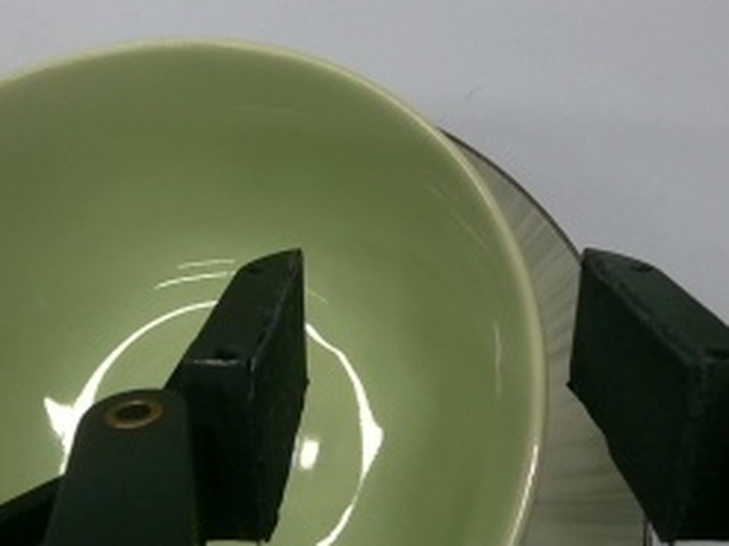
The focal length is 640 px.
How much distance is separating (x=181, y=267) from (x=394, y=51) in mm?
104

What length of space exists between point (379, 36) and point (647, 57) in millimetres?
87

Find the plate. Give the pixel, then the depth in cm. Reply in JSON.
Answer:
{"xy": [565, 494], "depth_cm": 12.3}

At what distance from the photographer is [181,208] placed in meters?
0.143

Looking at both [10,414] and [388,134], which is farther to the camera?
[10,414]

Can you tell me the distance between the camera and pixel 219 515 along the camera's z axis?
73 millimetres

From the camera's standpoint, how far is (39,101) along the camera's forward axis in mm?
120

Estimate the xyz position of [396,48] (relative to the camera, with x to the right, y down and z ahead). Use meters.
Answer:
(0.011, -0.073, 0.208)

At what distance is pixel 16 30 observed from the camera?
8.85 inches

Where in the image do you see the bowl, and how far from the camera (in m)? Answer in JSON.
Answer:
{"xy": [54, 228], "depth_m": 0.135}

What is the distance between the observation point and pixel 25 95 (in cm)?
11.8

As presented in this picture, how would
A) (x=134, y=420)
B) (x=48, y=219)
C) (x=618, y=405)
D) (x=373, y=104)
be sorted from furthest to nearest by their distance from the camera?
1. (x=48, y=219)
2. (x=373, y=104)
3. (x=618, y=405)
4. (x=134, y=420)

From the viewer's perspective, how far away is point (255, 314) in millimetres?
81

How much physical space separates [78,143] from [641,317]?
107 millimetres

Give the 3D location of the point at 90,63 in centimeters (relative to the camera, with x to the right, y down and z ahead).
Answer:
(-5.0, -3.8, 11.8)

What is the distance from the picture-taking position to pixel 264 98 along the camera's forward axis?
0.122 metres

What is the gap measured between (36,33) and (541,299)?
195mm

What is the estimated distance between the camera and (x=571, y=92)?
7.67 inches

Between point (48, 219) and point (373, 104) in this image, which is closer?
point (373, 104)
